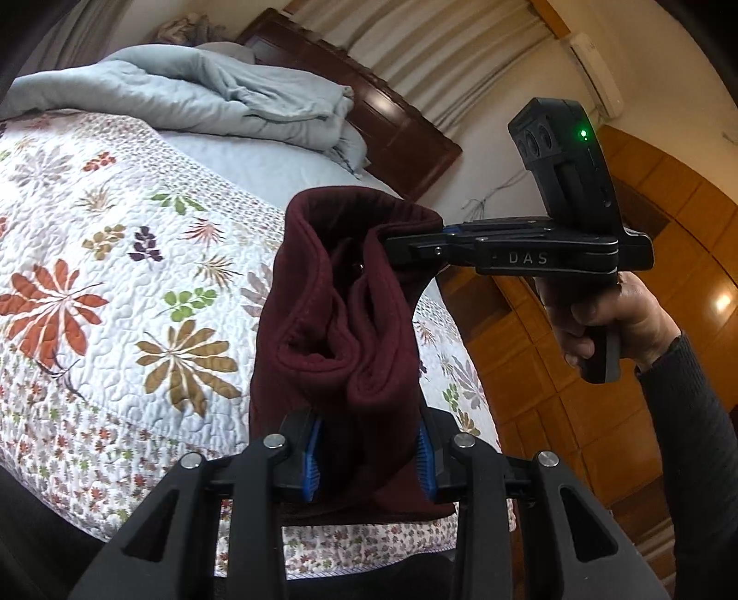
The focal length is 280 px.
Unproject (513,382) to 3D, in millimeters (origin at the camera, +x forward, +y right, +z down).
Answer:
(1532, 901, 438)

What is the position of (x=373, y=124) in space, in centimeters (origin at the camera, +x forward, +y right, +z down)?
(152.8, 4.2, -121.0)

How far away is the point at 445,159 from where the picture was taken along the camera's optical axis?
1751mm

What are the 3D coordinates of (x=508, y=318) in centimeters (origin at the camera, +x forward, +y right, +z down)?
(178.6, 98.8, 4.7)

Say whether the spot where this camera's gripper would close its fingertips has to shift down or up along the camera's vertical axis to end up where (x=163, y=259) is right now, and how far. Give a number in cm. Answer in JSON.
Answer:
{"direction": "up", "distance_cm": 11.5}

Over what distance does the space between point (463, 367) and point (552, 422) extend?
954 millimetres

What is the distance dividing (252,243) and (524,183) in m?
2.356

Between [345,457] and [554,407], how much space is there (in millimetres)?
1612

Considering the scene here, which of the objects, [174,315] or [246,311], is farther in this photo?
[246,311]

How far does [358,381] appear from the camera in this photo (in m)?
0.079

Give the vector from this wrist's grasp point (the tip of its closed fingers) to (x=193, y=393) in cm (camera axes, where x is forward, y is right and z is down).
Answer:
(13.2, -19.6, 5.6)

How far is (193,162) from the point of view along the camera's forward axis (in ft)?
1.733

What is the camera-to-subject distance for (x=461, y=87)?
4.470 ft

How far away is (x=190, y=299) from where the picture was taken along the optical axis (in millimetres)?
343

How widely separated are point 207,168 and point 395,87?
146.1 cm

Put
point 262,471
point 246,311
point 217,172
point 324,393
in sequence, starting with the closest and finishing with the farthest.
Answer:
point 262,471, point 324,393, point 246,311, point 217,172

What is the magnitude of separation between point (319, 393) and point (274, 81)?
1.280 meters

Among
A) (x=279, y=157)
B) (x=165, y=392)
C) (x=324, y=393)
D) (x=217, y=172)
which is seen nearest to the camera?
(x=324, y=393)

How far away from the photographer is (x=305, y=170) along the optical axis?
37.93 inches

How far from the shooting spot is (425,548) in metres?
0.317

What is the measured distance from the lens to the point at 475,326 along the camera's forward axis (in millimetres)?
2107

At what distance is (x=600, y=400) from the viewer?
40.42 inches

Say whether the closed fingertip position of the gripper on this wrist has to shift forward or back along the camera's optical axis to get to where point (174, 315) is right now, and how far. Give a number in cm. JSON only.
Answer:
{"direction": "forward", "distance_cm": 17.7}

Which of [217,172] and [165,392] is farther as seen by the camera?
[217,172]

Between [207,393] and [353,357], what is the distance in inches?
10.69

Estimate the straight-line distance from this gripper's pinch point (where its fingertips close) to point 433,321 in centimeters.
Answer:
71.0
